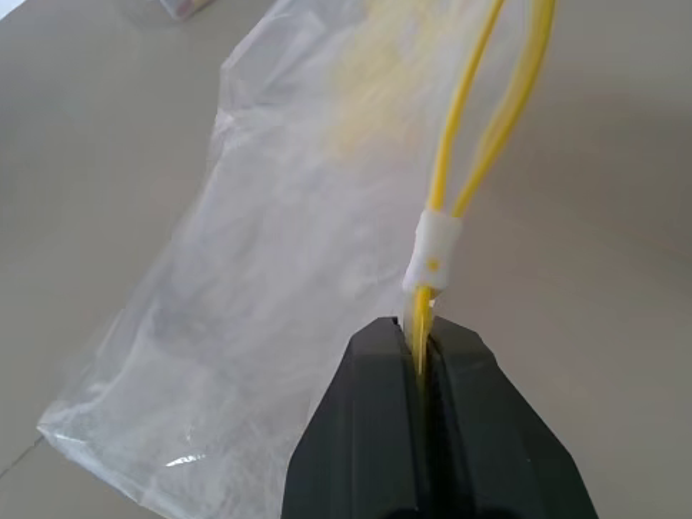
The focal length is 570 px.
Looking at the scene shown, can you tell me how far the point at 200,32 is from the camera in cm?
38.2

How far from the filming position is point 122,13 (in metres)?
0.452

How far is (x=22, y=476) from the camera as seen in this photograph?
228 millimetres

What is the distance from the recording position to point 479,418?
66 millimetres

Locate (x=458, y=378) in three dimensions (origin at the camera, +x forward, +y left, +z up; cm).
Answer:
(7.2, -1.4, -1.5)

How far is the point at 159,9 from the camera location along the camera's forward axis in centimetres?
42.9

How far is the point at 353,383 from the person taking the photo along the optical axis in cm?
7.2

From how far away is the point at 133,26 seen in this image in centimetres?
43.0

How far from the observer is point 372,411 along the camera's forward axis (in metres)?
0.067

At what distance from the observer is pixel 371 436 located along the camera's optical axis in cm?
6.4
